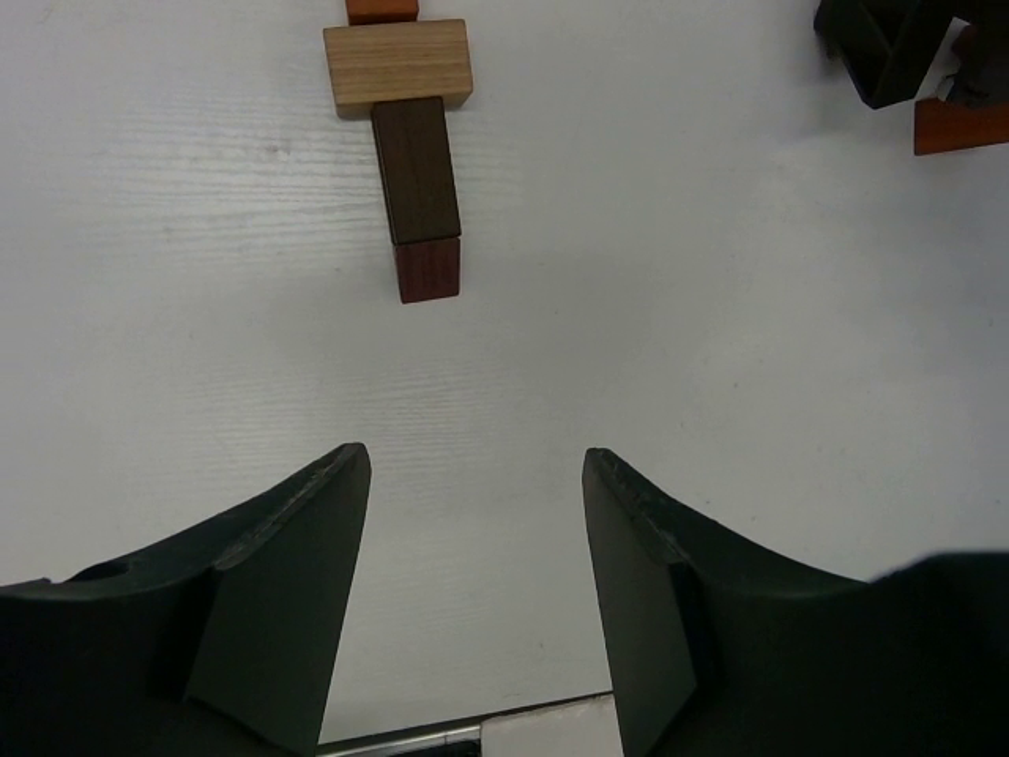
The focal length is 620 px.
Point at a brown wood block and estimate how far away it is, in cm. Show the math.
Location: (429, 264)
Edges: (397, 275), (460, 266)
Size in pixels = sqrt((460 - 397)^2 + (275 - 266)^2) = 64 px
True size: about 3.0 cm
Distance from the camera = focal length * true size / size in pixels = 620 * 3.0 / 64 = 29.1 cm
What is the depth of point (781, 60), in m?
0.320
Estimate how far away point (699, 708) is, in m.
0.069
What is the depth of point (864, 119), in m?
0.337
